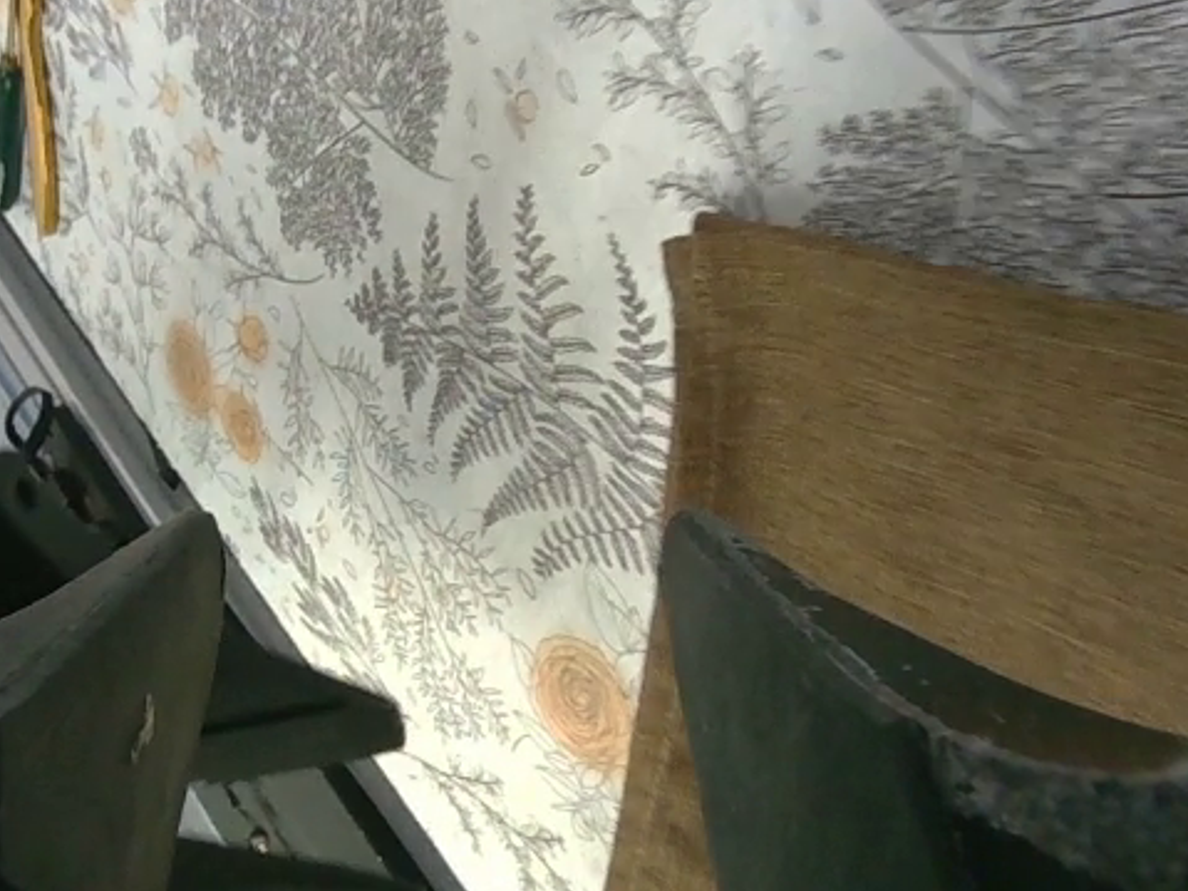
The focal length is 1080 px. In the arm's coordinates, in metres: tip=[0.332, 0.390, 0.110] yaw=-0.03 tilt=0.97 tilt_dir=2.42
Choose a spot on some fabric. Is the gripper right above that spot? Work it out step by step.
Fabric: at (1149, 497)
Going straight down, the gripper lands at: (831, 378)
Gap right in the picture ≈ 0.057 m
Gap up in the picture ≈ -0.007 m
Picture right, in the arm's axes = (cos(yaw), sin(yaw)) = (cos(-0.03), sin(-0.03)) = (1.000, -0.030)
Picture up, in the arm's axes = (-sin(yaw), cos(yaw)) = (0.030, 1.000)
Move = gap right · picture right + gap up · picture up = 0.057 · (1.000, -0.030) + (-0.007) · (0.030, 1.000) = (0.057, -0.009) m
Target = tip + move = (0.332, 0.390) + (0.057, -0.009) = (0.389, 0.381) m
Distance to move = √(0.057² + (-0.009)²) = 0.058 m
Lined up (within 0.02 m)? 0.058 ≥ 0.02, so no
